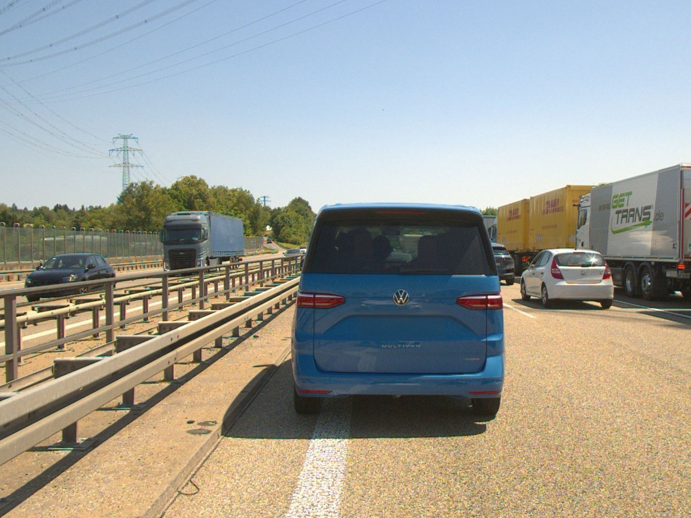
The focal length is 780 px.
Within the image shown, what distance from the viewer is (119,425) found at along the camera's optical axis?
20.9 ft

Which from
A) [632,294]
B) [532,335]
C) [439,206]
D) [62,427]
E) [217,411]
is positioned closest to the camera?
[62,427]

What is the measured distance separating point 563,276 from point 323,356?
14172 mm

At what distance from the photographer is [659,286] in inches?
872

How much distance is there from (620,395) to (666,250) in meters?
14.4

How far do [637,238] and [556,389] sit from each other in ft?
54.6

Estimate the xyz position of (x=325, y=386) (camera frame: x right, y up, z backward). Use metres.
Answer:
(-0.15, -0.98, -6.30)

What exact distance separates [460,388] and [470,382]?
9cm

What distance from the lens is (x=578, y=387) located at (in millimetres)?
8409

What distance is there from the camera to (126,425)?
640 cm

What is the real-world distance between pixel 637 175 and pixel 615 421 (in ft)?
59.8

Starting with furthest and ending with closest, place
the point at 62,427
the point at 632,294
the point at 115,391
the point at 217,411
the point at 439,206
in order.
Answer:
the point at 632,294 → the point at 217,411 → the point at 439,206 → the point at 115,391 → the point at 62,427

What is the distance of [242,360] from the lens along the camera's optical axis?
9979mm

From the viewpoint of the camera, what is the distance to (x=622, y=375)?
9.15 meters

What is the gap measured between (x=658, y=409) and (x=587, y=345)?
4898mm

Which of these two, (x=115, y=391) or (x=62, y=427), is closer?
(x=62, y=427)

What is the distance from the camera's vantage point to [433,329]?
6.32 metres

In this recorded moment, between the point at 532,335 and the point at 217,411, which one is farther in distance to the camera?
the point at 532,335

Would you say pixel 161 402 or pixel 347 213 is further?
pixel 161 402

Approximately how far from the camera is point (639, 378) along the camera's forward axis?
8948 mm

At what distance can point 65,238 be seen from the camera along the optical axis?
202 ft

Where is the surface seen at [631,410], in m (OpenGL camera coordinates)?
(2.71, -1.37, -7.22)

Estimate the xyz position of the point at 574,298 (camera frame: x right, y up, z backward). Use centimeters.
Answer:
(574, -93, -1919)
